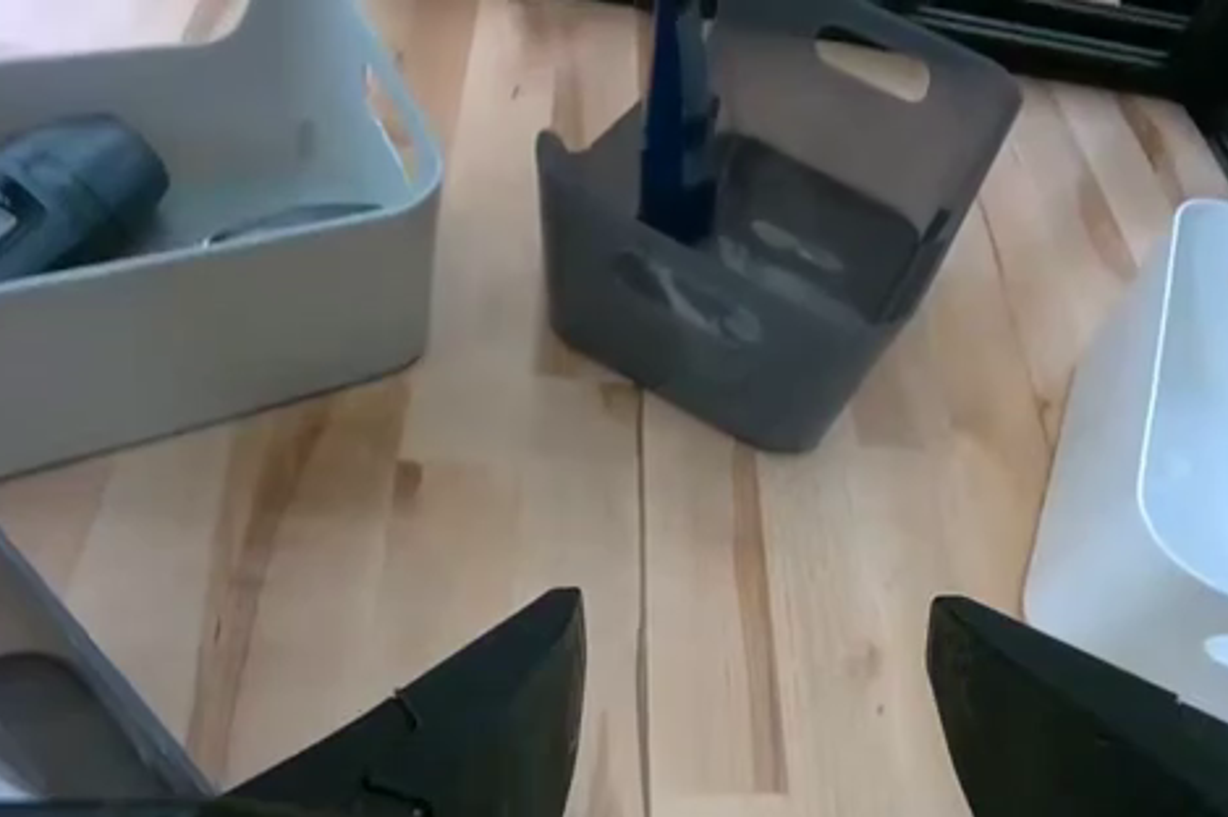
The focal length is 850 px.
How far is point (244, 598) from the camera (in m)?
0.259
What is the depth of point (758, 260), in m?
0.386
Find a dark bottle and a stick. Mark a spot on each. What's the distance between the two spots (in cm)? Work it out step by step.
Dark bottle: pixel (9, 195), depth ≈ 27.4 cm
Stick: pixel (676, 119), depth ≈ 29.5 cm
Difference across the image ≈ 22.0 cm
Depth difference = 29.5 − 27.4 = 2.1 cm
Distance = √(difference across the image² + depth difference²) = √(22.0² + 2.1²) = 22.1 cm
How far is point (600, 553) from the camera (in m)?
0.291
